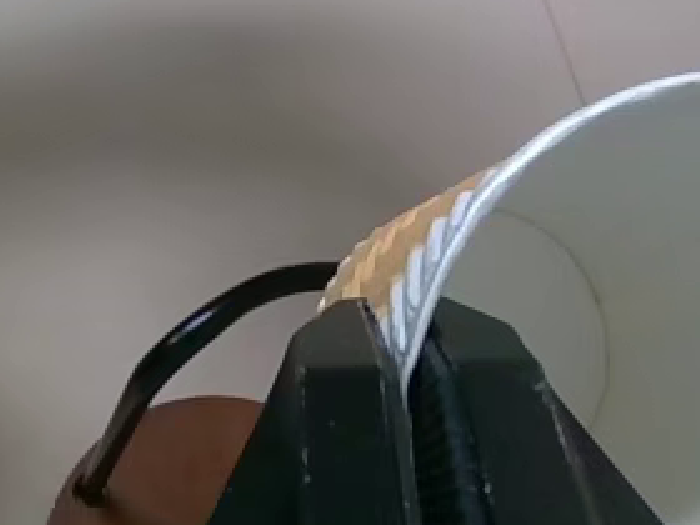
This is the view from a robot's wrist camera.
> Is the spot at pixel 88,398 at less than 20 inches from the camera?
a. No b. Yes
b.
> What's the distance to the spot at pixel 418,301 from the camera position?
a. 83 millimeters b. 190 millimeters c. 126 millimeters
a.
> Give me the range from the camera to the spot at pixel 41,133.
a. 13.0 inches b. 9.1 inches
a.
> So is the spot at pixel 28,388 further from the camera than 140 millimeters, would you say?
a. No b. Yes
b.
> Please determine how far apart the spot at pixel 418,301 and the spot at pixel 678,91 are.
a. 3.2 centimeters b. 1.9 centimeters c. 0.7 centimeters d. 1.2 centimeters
a.
